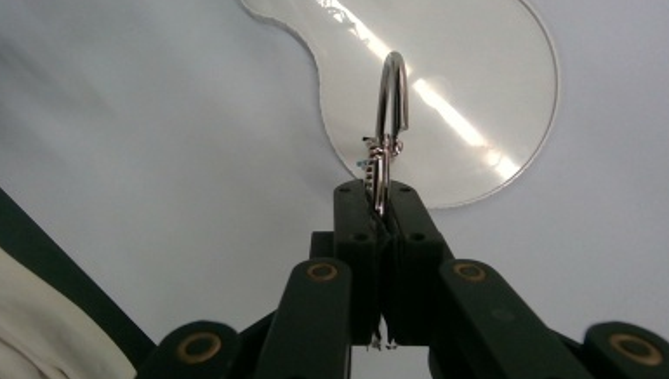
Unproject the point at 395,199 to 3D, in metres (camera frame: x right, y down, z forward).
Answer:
(0.017, 0.003, 0.108)

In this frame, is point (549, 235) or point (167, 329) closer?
point (549, 235)

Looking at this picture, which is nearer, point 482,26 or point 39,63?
point 482,26

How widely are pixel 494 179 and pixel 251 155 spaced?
0.186m

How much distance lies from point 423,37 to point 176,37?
0.190 meters

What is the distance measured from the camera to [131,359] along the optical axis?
1.339ft

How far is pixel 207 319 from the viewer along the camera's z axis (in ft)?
1.053

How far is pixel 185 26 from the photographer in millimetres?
295

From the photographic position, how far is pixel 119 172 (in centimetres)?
31.4

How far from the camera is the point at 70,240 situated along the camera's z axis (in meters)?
0.326

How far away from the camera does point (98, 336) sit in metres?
0.404

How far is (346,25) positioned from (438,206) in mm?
148

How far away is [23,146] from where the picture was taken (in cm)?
32.1

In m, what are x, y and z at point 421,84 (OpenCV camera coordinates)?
(0.063, -0.076, 0.274)

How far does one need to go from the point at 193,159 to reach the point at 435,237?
26.5 cm

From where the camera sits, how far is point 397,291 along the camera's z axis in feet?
0.270

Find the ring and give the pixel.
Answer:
(391, 89)

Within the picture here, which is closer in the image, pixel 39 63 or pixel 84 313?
pixel 39 63
